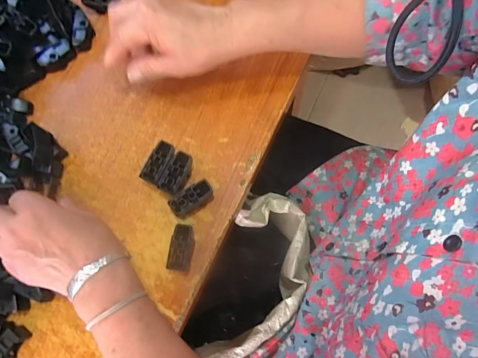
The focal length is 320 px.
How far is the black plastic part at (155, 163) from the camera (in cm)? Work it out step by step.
Edge pixels: (169, 143), (146, 182)
Real span ≈ 5.2 cm
Apparent span = √((169 − 146)² + (182 − 143)²) = 45 px
Depth = focal length × real span ÷ apparent span = 320 × 5.2 ÷ 45 = 37.0 cm
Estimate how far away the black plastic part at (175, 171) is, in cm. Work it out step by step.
Edge pixels: (189, 155), (165, 193)
Real span ≈ 5.2 cm
Apparent span = √((189 − 165)² + (193 − 155)²) = 45 px
Depth = focal length × real span ÷ apparent span = 320 × 5.2 ÷ 45 = 37.0 cm
